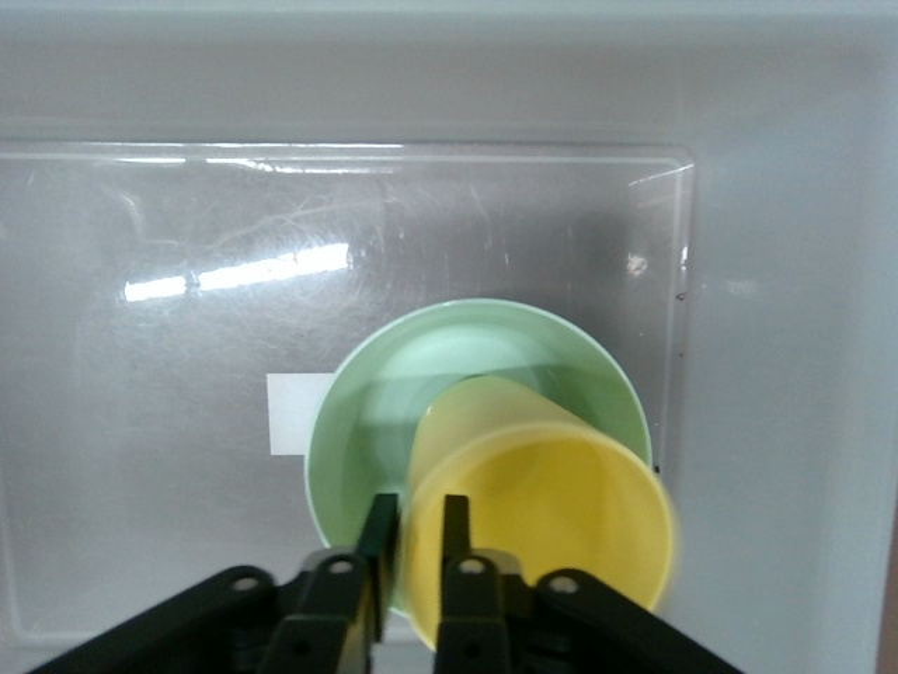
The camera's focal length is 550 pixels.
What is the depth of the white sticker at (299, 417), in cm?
23.8
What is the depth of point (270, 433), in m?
0.227
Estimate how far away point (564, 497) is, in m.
0.190
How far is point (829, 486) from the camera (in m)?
0.151
